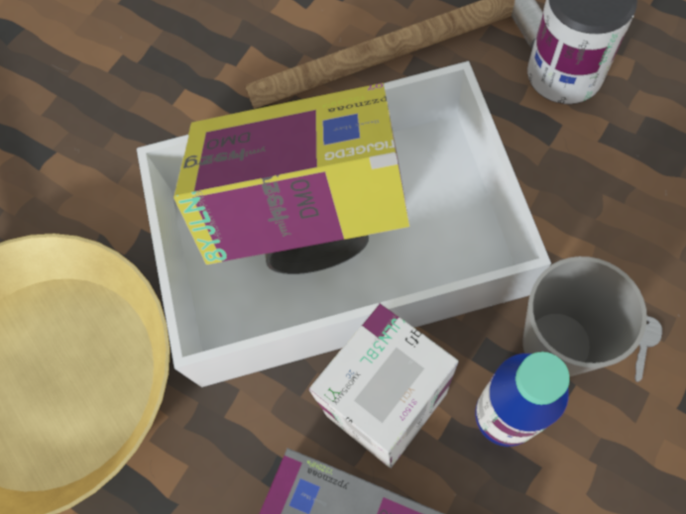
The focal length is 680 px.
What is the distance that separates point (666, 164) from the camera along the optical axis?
0.629 m

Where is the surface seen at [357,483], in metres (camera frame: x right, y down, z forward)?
(0.011, 0.171, 0.510)

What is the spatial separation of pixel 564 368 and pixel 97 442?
15.23 inches

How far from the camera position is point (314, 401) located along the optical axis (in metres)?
0.574

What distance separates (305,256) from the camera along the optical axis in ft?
2.012

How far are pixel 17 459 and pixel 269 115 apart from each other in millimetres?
355

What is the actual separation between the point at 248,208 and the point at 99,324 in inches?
8.41

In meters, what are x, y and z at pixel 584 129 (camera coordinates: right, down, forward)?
(0.233, -0.123, 0.650)

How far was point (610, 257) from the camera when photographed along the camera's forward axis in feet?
1.970

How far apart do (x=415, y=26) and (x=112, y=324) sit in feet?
1.341

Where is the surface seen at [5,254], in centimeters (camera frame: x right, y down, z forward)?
(-29.8, -0.3, 60.7)

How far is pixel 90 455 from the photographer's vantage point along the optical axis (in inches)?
22.40

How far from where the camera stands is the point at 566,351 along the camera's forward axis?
56.9cm

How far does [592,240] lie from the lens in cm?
60.8

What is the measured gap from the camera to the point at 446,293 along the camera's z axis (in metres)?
0.524

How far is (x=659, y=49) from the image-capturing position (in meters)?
0.677

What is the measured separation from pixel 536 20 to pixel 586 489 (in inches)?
17.36
